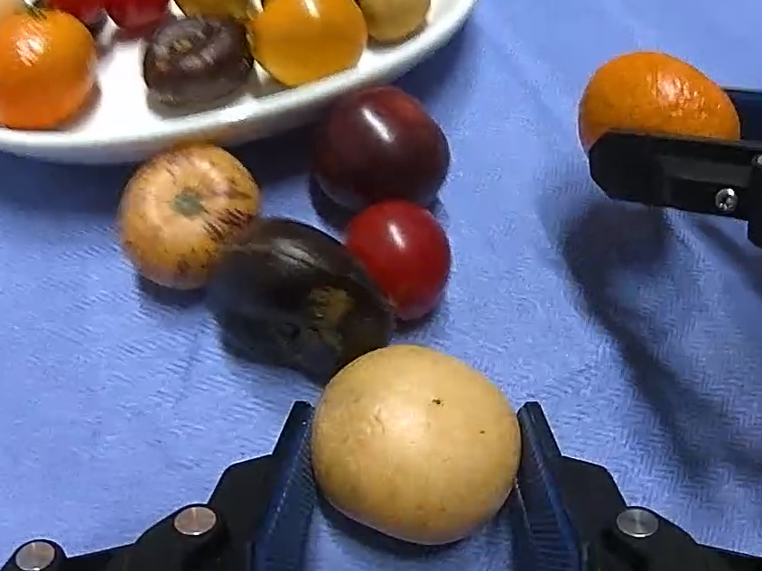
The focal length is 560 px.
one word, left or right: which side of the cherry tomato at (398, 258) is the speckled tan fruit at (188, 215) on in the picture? left
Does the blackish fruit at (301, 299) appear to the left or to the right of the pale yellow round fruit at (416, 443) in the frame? left
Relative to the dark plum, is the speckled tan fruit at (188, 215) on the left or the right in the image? left
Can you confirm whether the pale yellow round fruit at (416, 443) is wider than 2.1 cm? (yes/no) Yes.
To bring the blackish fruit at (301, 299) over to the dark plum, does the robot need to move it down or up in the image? up
